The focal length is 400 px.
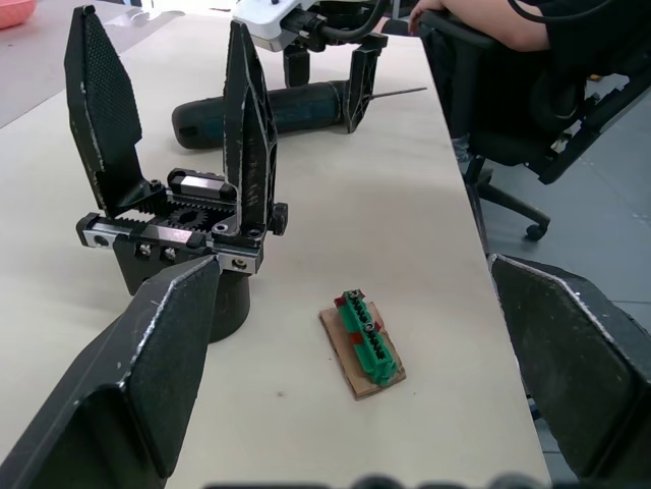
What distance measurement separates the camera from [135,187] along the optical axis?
0.173 m

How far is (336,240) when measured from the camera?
258 millimetres

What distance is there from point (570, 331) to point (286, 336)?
5.88 inches

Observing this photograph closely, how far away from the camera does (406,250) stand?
0.841 ft

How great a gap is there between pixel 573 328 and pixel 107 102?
15.5 cm

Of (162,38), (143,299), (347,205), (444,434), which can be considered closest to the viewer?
(143,299)

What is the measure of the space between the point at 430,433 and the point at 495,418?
31 millimetres

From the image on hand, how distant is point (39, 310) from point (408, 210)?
23.1 centimetres

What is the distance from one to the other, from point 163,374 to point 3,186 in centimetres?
29.3

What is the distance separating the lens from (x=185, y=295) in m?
0.077

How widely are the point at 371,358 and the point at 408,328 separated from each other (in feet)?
0.125

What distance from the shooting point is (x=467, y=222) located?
0.283 meters

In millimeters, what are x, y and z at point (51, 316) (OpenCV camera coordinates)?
(-139, 38, 198)

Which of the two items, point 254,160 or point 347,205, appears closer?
point 254,160

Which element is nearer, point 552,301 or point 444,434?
point 552,301

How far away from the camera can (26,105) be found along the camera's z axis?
36.4 centimetres

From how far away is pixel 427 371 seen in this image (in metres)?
0.190

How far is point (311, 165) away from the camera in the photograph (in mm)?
325

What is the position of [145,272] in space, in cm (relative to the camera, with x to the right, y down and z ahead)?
(-7.3, 1.3, 16.1)

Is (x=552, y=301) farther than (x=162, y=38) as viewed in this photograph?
No

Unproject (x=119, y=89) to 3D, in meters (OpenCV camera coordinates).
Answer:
(-0.076, -0.055, 0.145)

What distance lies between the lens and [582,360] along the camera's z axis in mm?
67

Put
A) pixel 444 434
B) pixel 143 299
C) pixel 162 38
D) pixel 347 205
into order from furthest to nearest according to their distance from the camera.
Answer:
pixel 162 38 > pixel 347 205 > pixel 444 434 > pixel 143 299
